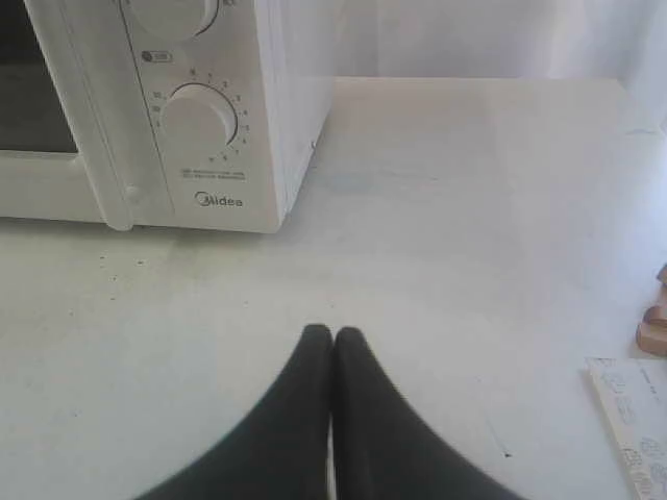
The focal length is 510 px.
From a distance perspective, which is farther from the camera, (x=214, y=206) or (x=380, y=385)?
(x=214, y=206)

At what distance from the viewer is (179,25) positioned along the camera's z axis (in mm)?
297

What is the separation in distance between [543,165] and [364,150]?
0.179m

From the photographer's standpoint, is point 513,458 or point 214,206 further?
point 214,206

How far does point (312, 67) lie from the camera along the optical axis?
19.71 inches

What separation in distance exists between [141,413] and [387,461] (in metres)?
0.270

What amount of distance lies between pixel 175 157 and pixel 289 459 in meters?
0.325

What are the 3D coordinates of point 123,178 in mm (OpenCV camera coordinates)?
(-152, -36, 377)

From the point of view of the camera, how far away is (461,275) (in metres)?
0.376

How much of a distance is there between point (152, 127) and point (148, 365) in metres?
0.157

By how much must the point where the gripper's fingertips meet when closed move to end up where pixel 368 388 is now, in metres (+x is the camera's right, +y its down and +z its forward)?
(0.007, -0.004, -0.032)

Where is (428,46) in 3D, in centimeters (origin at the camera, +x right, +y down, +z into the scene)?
(14.2, -26.5, 75.6)

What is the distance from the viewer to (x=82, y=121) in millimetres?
337

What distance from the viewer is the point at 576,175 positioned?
0.479 metres

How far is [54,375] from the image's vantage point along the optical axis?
325 mm

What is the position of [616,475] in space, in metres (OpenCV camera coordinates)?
(0.136, 0.118, 0.247)

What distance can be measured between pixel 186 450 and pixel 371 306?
14.6 centimetres

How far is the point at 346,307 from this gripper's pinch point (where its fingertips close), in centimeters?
23.7

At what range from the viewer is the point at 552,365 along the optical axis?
0.304 meters

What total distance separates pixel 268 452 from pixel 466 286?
31.5cm

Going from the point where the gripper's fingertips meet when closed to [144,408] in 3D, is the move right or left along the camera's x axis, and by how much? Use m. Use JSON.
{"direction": "left", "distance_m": 0.108}

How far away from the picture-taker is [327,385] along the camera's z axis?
9.1 cm

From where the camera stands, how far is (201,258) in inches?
16.28

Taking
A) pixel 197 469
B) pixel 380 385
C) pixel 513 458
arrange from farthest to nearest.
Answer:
pixel 513 458, pixel 380 385, pixel 197 469

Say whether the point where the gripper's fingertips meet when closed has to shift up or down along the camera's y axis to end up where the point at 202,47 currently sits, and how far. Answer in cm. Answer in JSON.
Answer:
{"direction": "up", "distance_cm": 14.2}

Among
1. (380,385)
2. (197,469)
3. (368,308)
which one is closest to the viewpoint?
(197,469)

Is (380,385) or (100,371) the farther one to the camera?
(100,371)
